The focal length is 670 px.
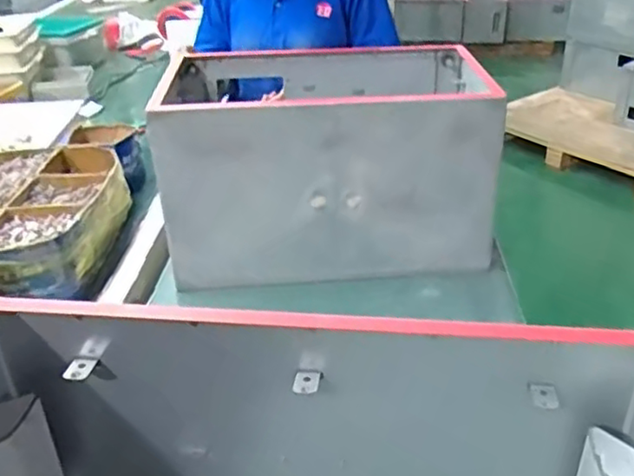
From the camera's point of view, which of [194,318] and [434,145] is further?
[434,145]

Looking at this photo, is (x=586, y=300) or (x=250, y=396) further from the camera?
(x=586, y=300)

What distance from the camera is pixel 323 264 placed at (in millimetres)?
1095

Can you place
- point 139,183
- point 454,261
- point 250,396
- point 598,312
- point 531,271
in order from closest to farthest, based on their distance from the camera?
1. point 250,396
2. point 454,261
3. point 139,183
4. point 598,312
5. point 531,271

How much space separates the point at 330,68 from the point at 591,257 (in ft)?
5.219

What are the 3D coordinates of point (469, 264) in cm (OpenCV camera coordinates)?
(25.3, 4.4, 109.4)

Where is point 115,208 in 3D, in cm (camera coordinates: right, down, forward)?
(-36.7, -5.3, 124.5)

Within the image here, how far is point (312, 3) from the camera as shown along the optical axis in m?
1.387

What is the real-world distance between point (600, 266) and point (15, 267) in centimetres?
203.5

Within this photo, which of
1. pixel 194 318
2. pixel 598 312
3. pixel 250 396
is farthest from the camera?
pixel 598 312

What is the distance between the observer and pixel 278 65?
1.275 metres

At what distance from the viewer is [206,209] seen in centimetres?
106.9

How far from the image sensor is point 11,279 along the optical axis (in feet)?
3.398

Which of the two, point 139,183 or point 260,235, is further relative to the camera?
point 139,183

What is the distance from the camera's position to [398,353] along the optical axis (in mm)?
680

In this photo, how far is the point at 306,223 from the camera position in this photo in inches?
41.95

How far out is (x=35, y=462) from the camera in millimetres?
563

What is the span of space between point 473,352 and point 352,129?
425 millimetres

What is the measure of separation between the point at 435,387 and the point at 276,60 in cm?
80.2

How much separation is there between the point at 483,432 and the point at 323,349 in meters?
0.184

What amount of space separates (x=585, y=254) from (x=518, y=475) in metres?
1.992

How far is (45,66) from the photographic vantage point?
2202mm

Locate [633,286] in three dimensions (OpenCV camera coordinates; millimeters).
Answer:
(1121, 171, 2299)
